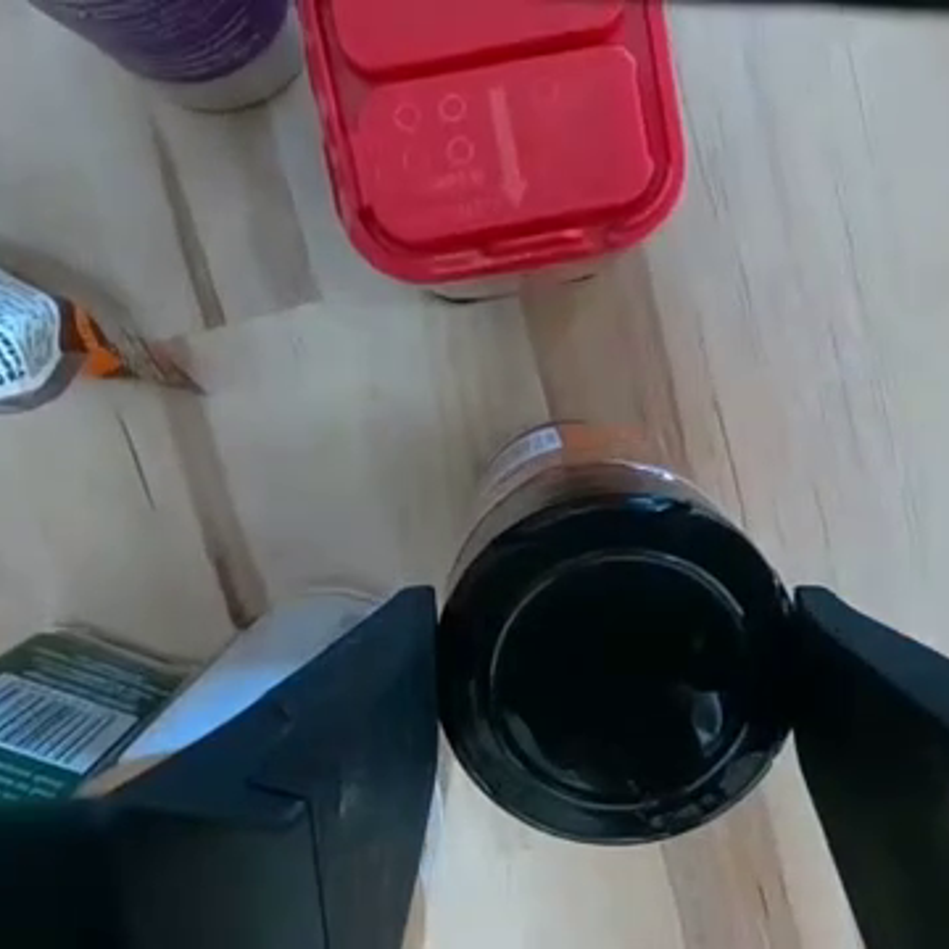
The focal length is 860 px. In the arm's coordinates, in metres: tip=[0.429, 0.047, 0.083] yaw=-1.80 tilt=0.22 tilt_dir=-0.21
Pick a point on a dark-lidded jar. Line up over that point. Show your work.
Dark-lidded jar: at (612, 662)
Spot straight below the gripper: (614, 623)
Error right in the image ≈ -0.002 m
Error up in the image ≈ 0.001 m
Image right, in the arm's axes = (cos(yaw), sin(yaw)) = (cos(-1.80), sin(-1.80)) = (-0.227, -0.974)
Image up, in the arm's axes = (-sin(yaw), cos(yaw)) = (0.974, -0.227)
Move = error right × image right + error up × image up = -0.002 × (-0.227, -0.974) + 0.001 × (0.974, -0.227) = (0.001, 0.002) m
Target = tip + move = (0.429, 0.047) + (0.001, 0.002) = (0.430, 0.049) m
Length of the move = √(0.001² + 0.002²) = 0.002 m
Lined up before moving (within 0.02 m)? 0.002 < 0.02, so yes
